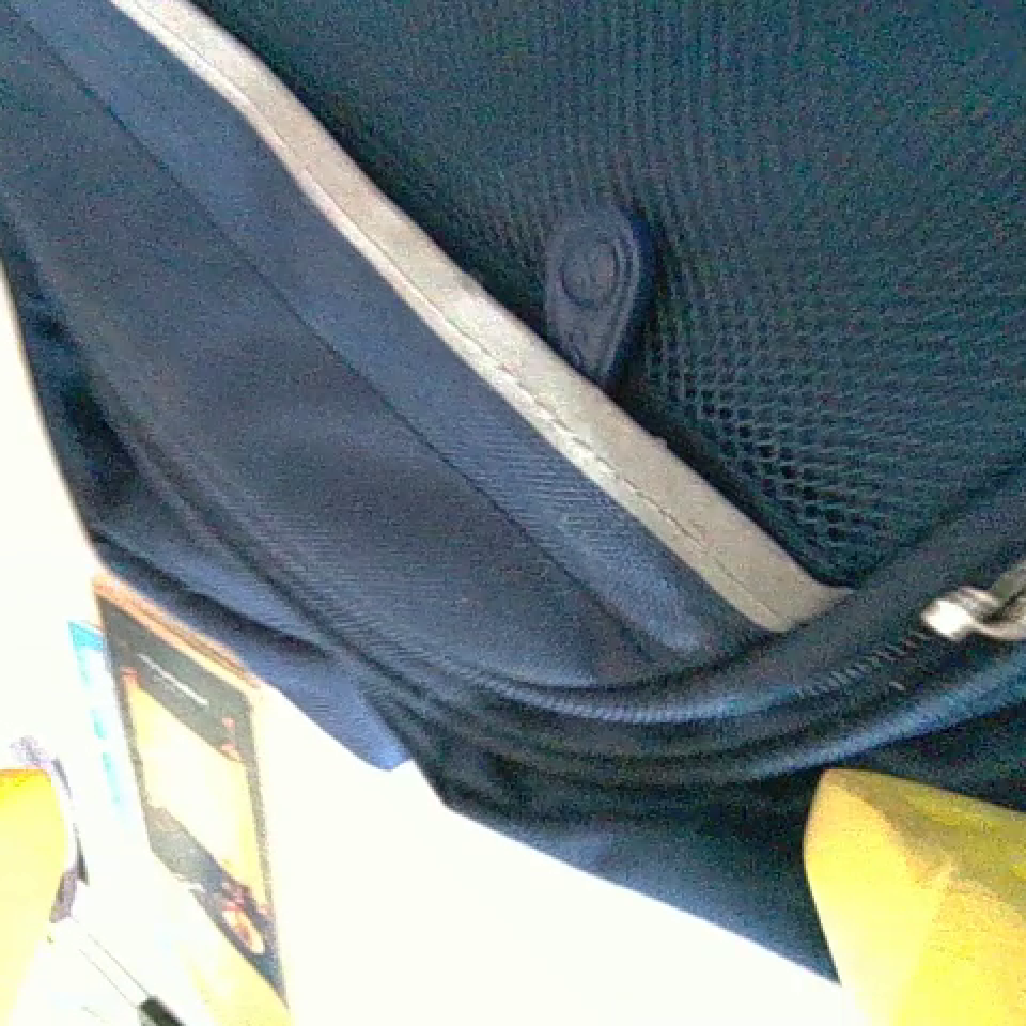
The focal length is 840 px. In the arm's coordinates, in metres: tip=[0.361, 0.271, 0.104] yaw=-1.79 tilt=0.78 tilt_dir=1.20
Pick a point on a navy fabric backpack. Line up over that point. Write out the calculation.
Navy fabric backpack: at (601, 385)
Where the gripper would land: (587, 708)
Error right in the picture ≈ -0.003 m
Error up in the picture ≈ 0.043 m
Picture right, in the arm's axes = (cos(yaw), sin(yaw)) = (cos(-1.79), sin(-1.79)) = (-0.217, -0.976)
Picture up, in the arm's axes = (-sin(yaw), cos(yaw)) = (0.976, -0.217)
Move = error right · picture right + error up · picture up = -0.003 · (-0.217, -0.976) + 0.043 · (0.976, -0.217) = (0.043, -0.006) m
New position = tip + move = (0.361, 0.271) + (0.043, -0.006) = (0.404, 0.265) m
Distance to move = √(0.043² + (-0.006)²) = 0.043 m
Lined up before moving (within 0.02 m)? 0.043 ≥ 0.02, so no
